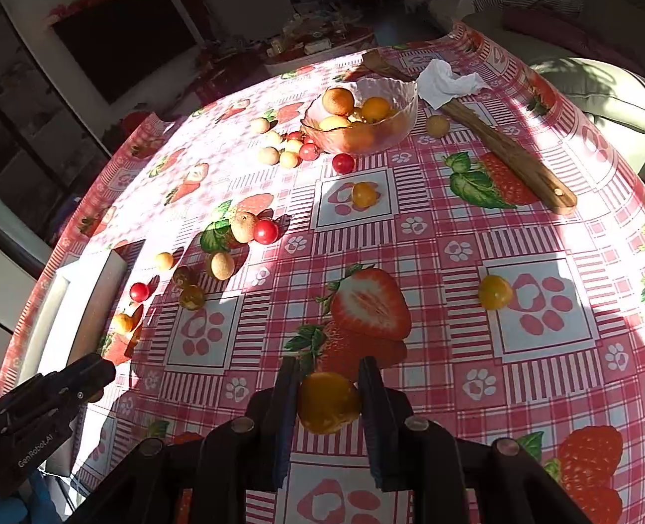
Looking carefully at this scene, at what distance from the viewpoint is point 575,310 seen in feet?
0.463

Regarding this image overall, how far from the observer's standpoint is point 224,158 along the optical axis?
1.367 ft

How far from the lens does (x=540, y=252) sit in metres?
0.173

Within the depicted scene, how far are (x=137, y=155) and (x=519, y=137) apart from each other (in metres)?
0.747

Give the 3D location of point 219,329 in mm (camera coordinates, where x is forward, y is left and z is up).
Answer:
(228, 82, -52)

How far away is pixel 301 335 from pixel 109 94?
2815mm

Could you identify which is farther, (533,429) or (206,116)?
(206,116)

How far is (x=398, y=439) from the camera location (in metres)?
0.069

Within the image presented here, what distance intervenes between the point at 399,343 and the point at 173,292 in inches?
8.66

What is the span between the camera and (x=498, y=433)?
12.2 centimetres

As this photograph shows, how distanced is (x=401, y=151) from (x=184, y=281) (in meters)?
0.241

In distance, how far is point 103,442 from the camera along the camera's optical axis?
0.196m

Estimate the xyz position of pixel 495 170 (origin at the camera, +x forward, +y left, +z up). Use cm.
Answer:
(22.9, -14.9, 8.3)

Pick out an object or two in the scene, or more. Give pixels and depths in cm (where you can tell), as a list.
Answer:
- crumpled white tissue (449, 80): 29.3 cm
- glass bowl (401, 110)
- yellow-orange tomato (328, 403): 9.6 cm
- wooden stick (508, 153): 22.5 cm

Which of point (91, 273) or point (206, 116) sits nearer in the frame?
point (91, 273)

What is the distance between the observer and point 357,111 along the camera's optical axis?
12.59 inches

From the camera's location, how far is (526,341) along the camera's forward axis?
14.5 centimetres

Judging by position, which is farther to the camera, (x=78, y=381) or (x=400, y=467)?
(x=78, y=381)
